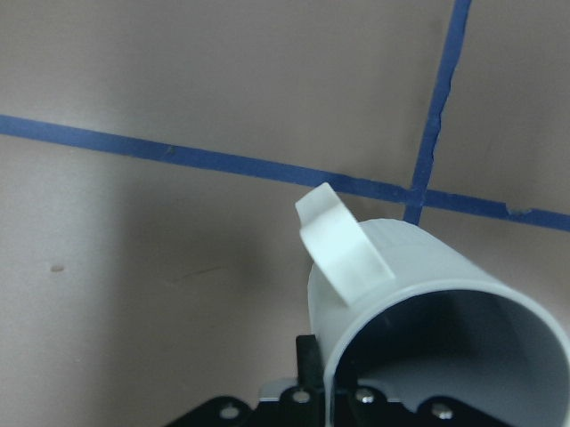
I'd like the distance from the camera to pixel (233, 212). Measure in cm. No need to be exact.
23 centimetres
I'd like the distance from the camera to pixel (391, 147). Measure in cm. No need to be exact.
23 centimetres
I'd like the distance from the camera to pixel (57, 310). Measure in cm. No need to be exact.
24 centimetres
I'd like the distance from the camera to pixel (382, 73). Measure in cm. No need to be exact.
23 centimetres
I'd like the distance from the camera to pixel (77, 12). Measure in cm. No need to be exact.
21 centimetres
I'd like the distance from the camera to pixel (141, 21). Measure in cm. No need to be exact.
21 centimetres
